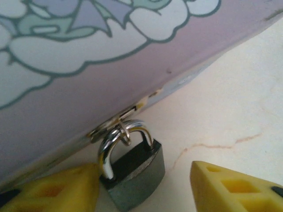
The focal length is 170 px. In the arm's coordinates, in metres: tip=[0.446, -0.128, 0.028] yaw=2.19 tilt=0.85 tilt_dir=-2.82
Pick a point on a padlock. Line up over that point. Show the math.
Padlock: pixel (135, 170)
Where the gripper would land: (144, 170)
Offset right in the picture ≈ -0.007 m
Offset up in the picture ≈ 0.000 m
Picture right, in the arm's axes = (cos(yaw), sin(yaw)) = (cos(2.19), sin(2.19)) = (-0.580, 0.814)
Picture up, in the arm's axes = (-sin(yaw), cos(yaw)) = (-0.814, -0.580)
Move = offset right × picture right + offset up × picture up = -0.007 × (-0.580, 0.814) + 0.000 × (-0.814, -0.580) = (0.004, -0.006) m
Goal = tip + move = (0.446, -0.128) + (0.004, -0.006) = (0.450, -0.134) m
Distance to move = √(0.004² + (-0.006)²) = 0.007 m
Lined up to begin with (within 0.02 m)? 0.007 < 0.02, so yes
